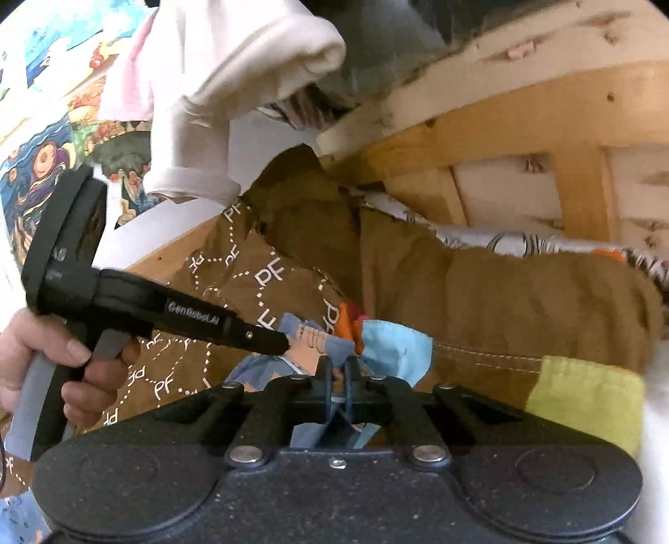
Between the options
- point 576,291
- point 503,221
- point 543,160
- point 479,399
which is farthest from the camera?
point 503,221

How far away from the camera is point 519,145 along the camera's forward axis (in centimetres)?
21.2

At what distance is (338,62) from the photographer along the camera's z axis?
0.215 meters

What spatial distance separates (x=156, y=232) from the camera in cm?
56.1

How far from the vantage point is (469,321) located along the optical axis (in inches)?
5.46

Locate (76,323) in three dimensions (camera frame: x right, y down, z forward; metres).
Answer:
(-0.152, 0.021, 0.133)

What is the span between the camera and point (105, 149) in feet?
1.565

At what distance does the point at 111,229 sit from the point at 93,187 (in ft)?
1.703

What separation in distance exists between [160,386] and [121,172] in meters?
0.483

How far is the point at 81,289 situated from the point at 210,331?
83 mm

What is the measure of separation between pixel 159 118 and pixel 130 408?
334 mm

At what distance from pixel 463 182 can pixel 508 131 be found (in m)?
0.106

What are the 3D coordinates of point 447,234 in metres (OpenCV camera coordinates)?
(0.109, -0.052, 0.299)

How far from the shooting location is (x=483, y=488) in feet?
0.139

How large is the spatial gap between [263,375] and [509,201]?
28.3cm

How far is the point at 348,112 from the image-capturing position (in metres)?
0.447

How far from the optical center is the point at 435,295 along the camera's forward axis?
179 millimetres

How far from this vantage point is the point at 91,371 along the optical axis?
0.141m

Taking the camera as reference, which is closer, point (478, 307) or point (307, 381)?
point (307, 381)

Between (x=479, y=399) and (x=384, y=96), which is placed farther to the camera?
(x=384, y=96)

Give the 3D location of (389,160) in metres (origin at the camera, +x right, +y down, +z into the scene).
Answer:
(0.066, -0.163, 0.378)

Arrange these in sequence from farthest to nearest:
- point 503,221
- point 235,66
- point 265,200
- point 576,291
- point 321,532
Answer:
1. point 265,200
2. point 503,221
3. point 235,66
4. point 576,291
5. point 321,532

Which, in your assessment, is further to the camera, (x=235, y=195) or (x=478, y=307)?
(x=235, y=195)
